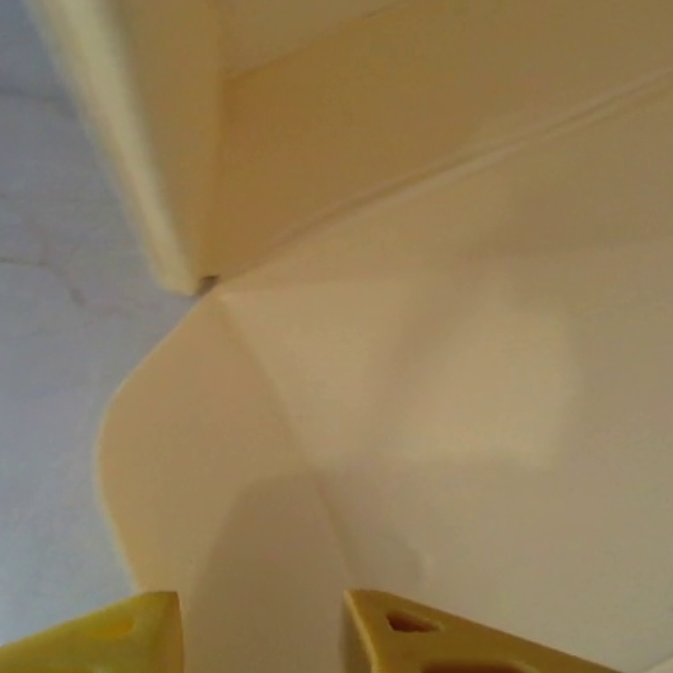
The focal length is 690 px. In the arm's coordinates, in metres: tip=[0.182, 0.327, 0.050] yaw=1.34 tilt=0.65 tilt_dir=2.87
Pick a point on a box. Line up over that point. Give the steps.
Box: at (487, 194)
Where the gripper would land: (253, 593)
Error right in the picture ≈ 0.050 m
Error up in the picture ≈ 0.080 m
Picture right, in the arm's axes = (cos(yaw), sin(yaw)) = (cos(1.34), sin(1.34)) = (0.229, 0.973)
Picture up, in the arm's axes = (-sin(yaw), cos(yaw)) = (-0.973, 0.229)
Move = error right * picture right + error up * picture up = 0.050 * (0.229, 0.973) + 0.080 * (-0.973, 0.229) = (-0.066, 0.067) m
New position = tip + move = (0.182, 0.327) + (-0.066, 0.067) = (0.116, 0.394) m
Length of the move = sqrt((-0.066)^2 + 0.067^2) = 0.094 m
Already lined up (within 0.02 m)? 0.094 >= 0.02, so no
